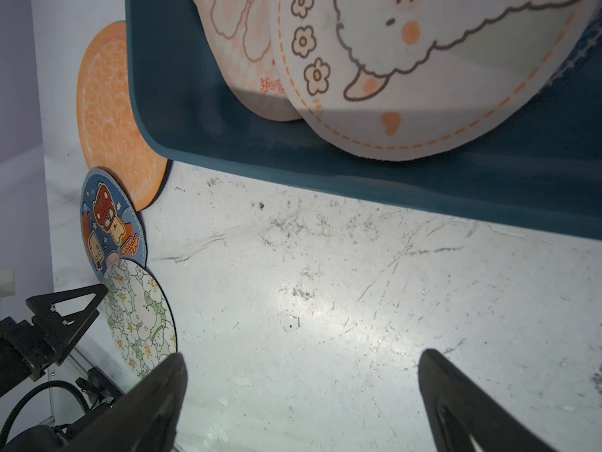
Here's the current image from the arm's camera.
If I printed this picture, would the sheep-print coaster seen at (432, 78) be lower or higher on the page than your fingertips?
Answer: higher
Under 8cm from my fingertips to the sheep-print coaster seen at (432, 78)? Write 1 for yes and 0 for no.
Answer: 0
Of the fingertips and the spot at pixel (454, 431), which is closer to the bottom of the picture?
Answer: the spot at pixel (454, 431)
